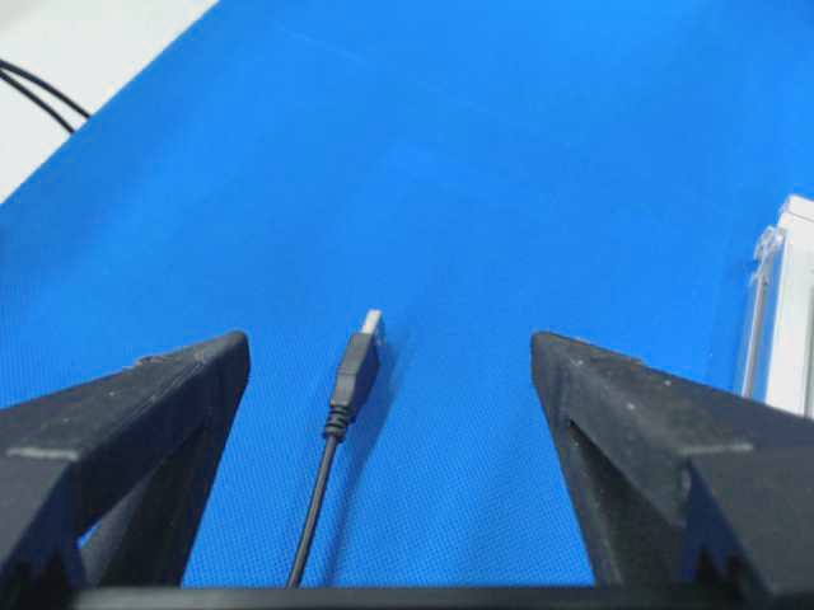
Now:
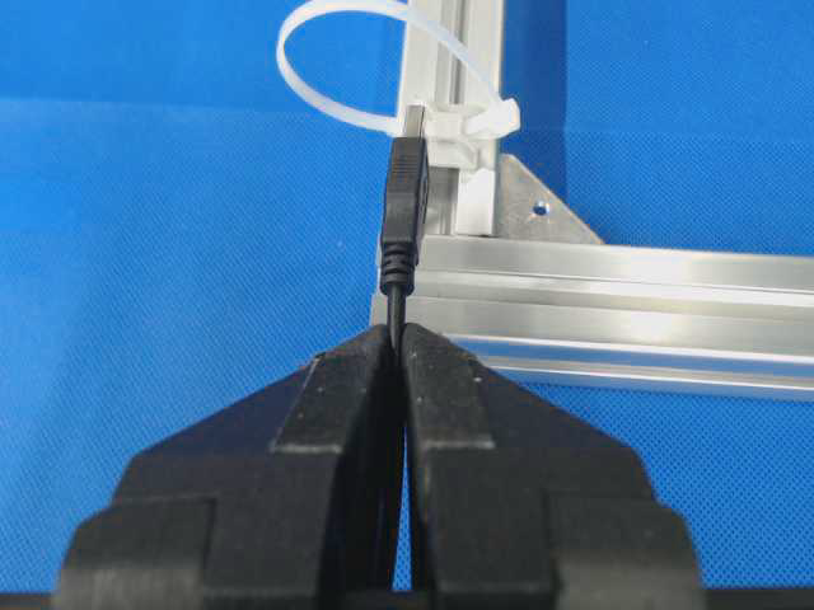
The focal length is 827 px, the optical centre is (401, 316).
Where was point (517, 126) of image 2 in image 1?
out of view
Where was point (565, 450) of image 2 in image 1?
on the gripper
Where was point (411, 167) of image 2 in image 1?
moved
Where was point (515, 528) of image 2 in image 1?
on the gripper
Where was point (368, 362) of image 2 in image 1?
on the gripper
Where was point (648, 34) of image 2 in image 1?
out of view
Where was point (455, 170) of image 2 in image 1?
out of view
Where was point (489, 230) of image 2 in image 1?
out of view
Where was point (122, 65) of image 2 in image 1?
out of view
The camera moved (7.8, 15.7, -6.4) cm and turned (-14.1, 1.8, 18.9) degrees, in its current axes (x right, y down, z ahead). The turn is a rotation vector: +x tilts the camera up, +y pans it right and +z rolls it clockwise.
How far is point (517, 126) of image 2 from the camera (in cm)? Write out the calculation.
Match in image 1: out of view, so can't triangulate
Estimated depth ≈ 21.5 cm
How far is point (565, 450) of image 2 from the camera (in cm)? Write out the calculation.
Match in image 1: it moves with the camera, so can't triangulate
Estimated depth ≈ 8.3 cm
